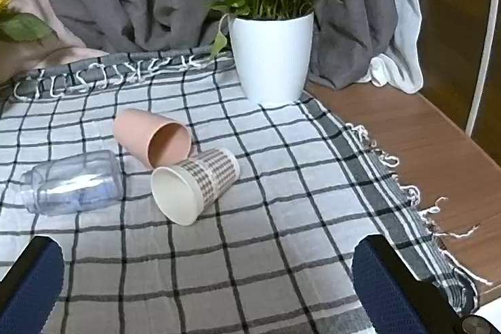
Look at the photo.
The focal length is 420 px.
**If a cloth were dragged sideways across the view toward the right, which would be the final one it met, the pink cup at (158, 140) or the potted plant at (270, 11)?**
the potted plant

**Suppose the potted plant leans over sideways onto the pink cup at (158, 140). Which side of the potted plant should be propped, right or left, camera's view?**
left

